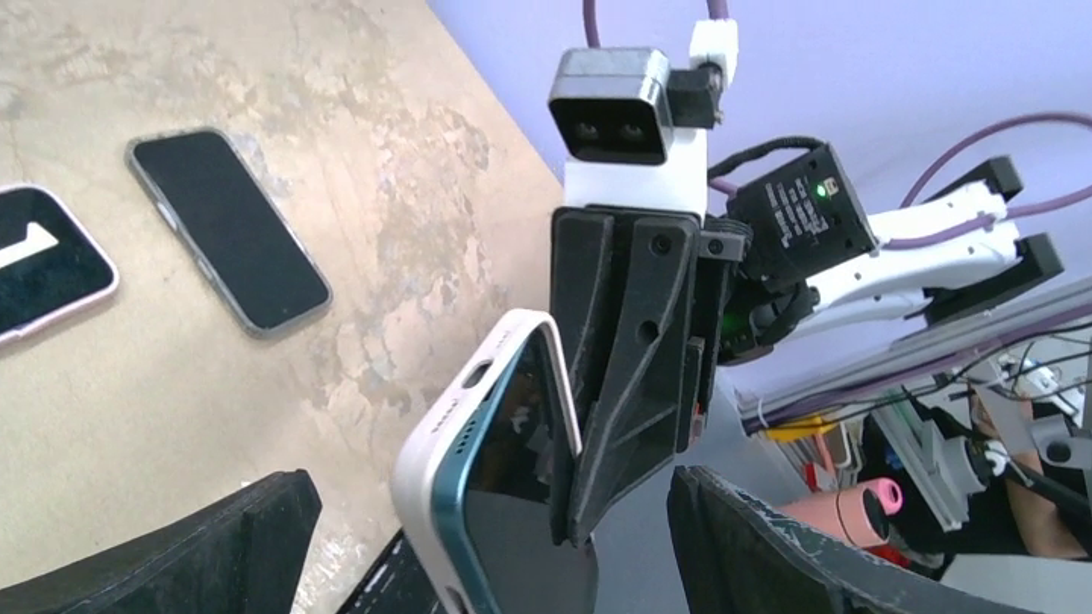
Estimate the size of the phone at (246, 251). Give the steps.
Real size: about 15.0 cm
Endpoints: (164, 135), (296, 322)
Apparent size = sqrt((296 - 164)^2 + (322 - 135)^2) = 229 px
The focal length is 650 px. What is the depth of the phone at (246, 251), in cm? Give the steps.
Distance = focal length * real size / apparent size = 650 * 15.0 / 229 = 42.6 cm
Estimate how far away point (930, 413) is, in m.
1.409
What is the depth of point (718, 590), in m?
0.116
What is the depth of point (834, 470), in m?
0.994
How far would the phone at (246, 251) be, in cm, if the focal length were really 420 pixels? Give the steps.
Distance = focal length * real size / apparent size = 420 * 15.0 / 229 = 27.5 cm
